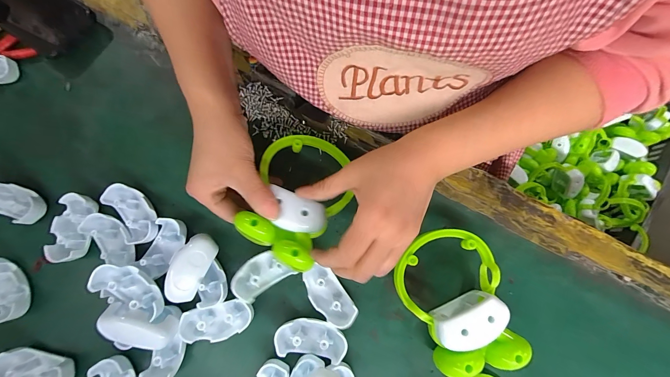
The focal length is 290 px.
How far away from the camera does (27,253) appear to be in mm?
306

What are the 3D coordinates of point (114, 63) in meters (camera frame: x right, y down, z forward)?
(-0.267, -0.152, 0.351)

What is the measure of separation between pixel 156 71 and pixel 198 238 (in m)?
0.214

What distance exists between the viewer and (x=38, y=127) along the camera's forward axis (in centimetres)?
33.2

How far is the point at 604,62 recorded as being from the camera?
212 mm

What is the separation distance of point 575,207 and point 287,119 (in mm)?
631

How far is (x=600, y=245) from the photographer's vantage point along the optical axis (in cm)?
31.1

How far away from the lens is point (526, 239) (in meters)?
0.316

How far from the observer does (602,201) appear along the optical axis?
0.619 meters

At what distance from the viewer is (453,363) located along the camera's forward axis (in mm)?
260

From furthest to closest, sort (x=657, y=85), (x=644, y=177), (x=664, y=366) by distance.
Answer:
(x=644, y=177)
(x=664, y=366)
(x=657, y=85)

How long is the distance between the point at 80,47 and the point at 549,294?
1.958 feet

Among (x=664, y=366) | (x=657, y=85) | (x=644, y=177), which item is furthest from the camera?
(x=644, y=177)

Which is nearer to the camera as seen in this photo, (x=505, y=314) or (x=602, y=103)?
(x=602, y=103)

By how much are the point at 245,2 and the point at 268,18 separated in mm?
17

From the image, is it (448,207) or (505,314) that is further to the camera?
(448,207)

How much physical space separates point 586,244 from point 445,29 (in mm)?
296

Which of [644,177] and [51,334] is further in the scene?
[644,177]

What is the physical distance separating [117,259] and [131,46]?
10.05 inches

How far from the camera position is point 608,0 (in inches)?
6.01

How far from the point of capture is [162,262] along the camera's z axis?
0.996 feet

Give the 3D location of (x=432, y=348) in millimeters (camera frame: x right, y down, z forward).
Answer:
(99, 161, 293)

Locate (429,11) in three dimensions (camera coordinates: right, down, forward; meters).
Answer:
(0.053, -0.099, 0.161)
